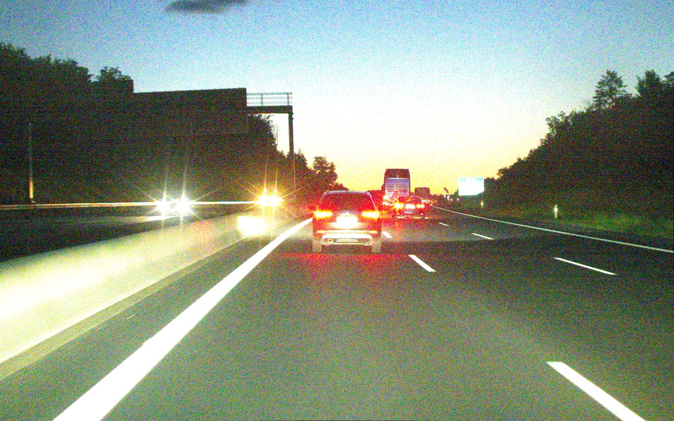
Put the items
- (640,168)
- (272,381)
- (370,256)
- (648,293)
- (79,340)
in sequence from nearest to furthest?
(272,381) < (79,340) < (648,293) < (370,256) < (640,168)

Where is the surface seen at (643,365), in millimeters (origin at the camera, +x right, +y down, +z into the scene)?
(2850, 1458, 11093)

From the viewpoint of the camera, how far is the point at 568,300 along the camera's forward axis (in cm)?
1792

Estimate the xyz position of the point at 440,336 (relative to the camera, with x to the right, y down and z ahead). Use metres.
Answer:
(1.15, 1.42, 13.21)

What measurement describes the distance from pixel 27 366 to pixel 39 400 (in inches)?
71.1

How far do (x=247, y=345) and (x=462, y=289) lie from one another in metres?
7.88

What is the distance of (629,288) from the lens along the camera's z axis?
20.7m

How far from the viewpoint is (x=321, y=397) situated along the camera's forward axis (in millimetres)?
9195

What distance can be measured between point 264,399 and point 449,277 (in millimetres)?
13621

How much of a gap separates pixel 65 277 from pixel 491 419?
6.33m

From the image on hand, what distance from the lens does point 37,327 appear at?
11.5m

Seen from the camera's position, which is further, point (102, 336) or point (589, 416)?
point (102, 336)

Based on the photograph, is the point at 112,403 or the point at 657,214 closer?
the point at 112,403

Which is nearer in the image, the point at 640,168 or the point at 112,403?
the point at 112,403

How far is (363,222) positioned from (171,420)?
2035 centimetres

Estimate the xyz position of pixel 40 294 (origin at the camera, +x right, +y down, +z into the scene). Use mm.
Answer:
(-2966, 883, 12137)

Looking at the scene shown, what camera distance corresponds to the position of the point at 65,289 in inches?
520

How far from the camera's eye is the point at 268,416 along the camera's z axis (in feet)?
27.5

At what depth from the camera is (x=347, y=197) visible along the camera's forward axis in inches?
1142

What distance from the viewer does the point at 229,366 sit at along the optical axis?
34.7 ft

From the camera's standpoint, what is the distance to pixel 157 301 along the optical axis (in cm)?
1663

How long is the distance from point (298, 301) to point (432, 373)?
22.8 feet

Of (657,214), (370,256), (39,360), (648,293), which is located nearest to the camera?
(39,360)
